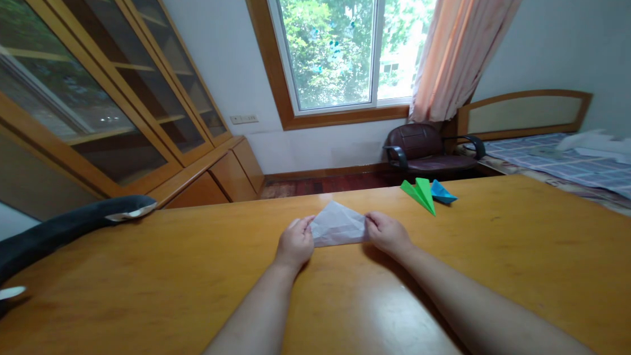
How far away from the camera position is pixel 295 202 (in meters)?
0.586

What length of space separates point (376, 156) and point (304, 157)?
2.513ft

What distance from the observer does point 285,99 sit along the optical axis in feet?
4.864

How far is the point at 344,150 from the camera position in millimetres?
1855

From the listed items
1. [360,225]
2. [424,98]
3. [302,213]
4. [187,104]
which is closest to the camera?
[360,225]

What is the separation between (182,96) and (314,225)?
1.291m

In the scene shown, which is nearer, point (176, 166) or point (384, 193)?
point (384, 193)

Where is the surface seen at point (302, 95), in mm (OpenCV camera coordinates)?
(-354, -3011, 4881)

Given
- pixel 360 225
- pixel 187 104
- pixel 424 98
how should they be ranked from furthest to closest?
pixel 424 98 → pixel 187 104 → pixel 360 225

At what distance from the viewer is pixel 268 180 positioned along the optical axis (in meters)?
2.043

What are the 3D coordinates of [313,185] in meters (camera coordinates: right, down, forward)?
(-0.022, 0.116, 1.914)

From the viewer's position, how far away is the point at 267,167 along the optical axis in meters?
1.970

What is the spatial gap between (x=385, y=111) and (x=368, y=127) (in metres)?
0.224

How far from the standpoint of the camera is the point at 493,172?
1.208m

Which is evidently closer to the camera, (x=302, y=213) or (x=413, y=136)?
(x=302, y=213)

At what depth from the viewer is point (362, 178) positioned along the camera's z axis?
5.986 feet

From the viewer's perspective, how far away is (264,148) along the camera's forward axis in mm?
1811

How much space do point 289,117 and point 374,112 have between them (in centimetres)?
76.3

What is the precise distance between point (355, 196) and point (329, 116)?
4.287ft

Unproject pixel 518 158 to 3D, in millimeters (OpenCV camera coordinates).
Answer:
(1427, -178, 1247)

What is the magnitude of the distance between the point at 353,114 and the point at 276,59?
799 mm

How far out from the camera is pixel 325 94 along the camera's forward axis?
4.814 m

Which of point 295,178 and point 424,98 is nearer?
point 424,98
